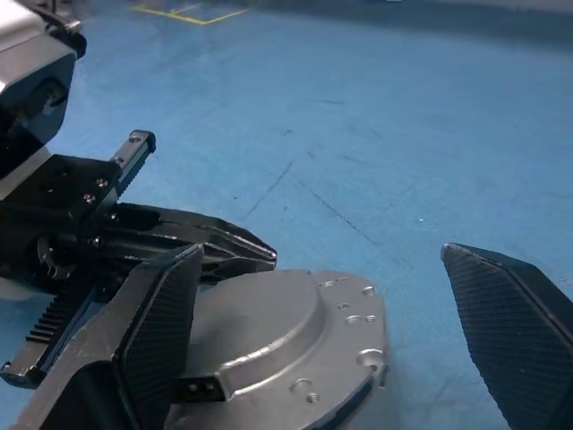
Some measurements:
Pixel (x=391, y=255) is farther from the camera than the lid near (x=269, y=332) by 0.10 m.
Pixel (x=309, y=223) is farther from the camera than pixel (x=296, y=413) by 0.14 m.
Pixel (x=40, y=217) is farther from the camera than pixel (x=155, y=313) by 0.06 m.
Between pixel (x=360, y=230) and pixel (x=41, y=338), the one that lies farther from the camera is pixel (x=360, y=230).
